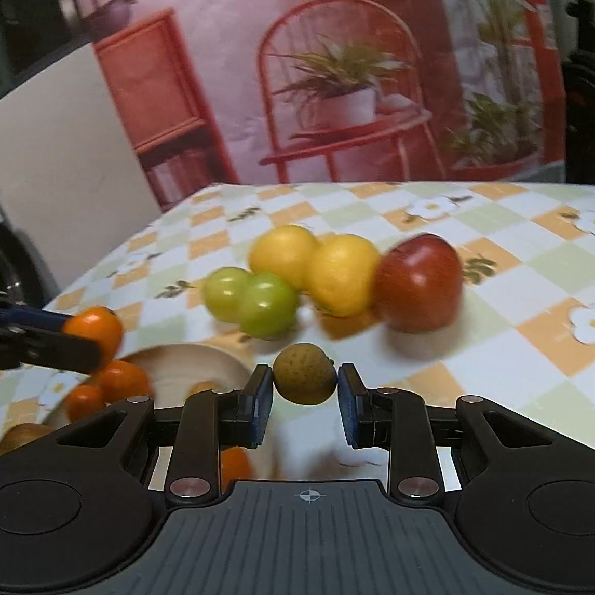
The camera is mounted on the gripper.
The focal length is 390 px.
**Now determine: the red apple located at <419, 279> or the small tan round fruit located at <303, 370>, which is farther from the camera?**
The red apple.

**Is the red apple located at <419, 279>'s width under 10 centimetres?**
Yes.

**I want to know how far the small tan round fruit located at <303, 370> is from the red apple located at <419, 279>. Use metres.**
0.101 metres.

